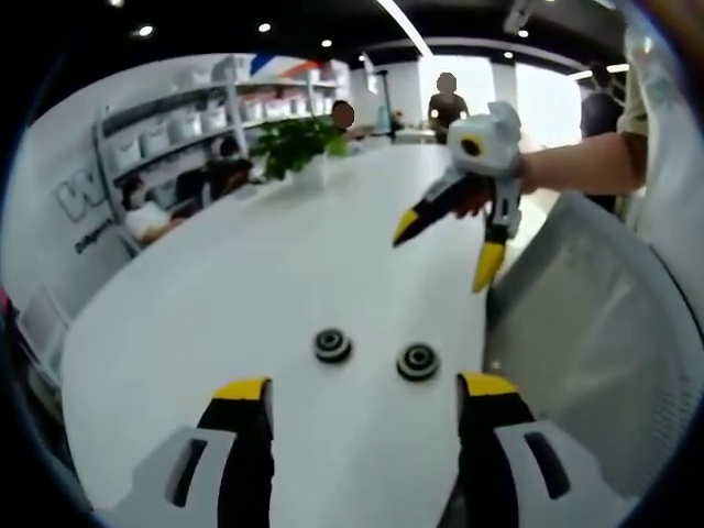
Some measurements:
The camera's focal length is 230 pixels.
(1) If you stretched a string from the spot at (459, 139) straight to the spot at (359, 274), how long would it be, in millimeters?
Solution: 251 mm
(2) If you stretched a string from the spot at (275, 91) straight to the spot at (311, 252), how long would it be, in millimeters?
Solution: 3430 mm
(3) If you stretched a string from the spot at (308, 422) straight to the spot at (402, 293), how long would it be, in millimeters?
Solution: 213 mm
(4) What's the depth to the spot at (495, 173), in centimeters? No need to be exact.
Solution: 20 cm
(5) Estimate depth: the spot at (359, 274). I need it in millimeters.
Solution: 378 mm
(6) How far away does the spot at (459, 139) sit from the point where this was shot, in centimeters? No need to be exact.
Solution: 20 cm
